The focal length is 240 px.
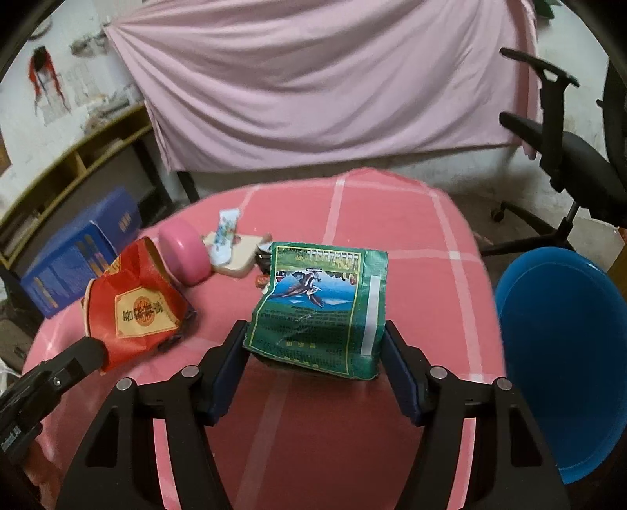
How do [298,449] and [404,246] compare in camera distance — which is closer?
[298,449]

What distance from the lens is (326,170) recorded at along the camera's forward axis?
104.6 cm

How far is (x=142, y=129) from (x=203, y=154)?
37.7 cm

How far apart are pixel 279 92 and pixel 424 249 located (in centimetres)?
89.1

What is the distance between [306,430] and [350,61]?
960mm

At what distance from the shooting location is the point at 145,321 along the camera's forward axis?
120 millimetres

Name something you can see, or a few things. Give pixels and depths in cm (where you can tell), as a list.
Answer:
- pink lid (184,255): 16.2 cm
- green packet (321,306): 10.0 cm
- blue bin (564,353)
- small white wrapper (225,235): 22.5 cm

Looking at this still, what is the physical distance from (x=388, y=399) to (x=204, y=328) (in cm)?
12.3

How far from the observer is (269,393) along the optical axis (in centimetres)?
10.8

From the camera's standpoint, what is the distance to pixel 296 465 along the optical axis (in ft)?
0.258

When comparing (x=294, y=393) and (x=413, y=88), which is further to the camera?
(x=413, y=88)

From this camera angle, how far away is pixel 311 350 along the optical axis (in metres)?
0.096

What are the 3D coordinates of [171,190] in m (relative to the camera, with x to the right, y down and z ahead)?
(-0.894, -0.455, 1.315)

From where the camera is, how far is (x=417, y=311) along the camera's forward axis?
0.430 feet

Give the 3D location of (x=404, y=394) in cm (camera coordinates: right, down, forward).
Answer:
(3.3, 4.6, 7.0)

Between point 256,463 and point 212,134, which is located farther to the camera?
point 212,134

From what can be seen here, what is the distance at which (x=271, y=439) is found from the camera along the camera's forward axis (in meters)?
0.089

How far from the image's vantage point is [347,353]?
96 mm
